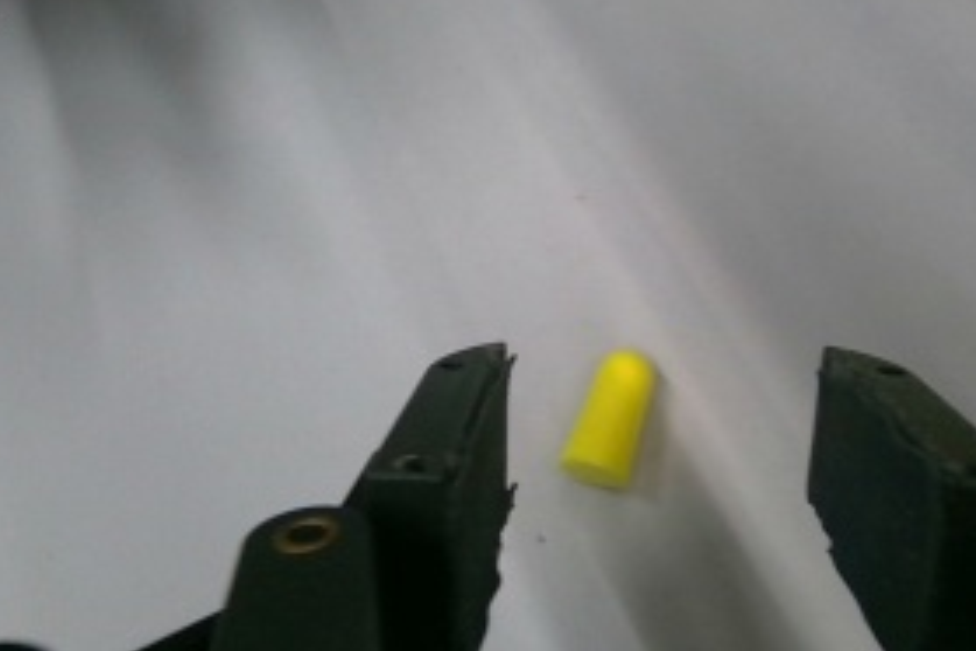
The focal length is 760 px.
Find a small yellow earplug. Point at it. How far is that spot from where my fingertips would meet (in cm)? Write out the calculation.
Where the fingertips would meet: at (646, 390), depth: about 11.2 cm
Small yellow earplug: at (610, 418), depth: about 13.4 cm
Forward = object depth - fingertip depth = 13.4 - 11.2 = 2.2 cm
Right of the fingertips: about -0.5 cm
Down from the fingertips: about 0.6 cm
Total distance = sqrt(forward^2 + right^2 + down^2) = sqrt(2.2^2 + (-0.5)^2 + 0.6^2) = 2.3 cm
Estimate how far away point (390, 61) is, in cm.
19.4
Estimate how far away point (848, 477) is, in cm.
8.8
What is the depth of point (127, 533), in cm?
14.9
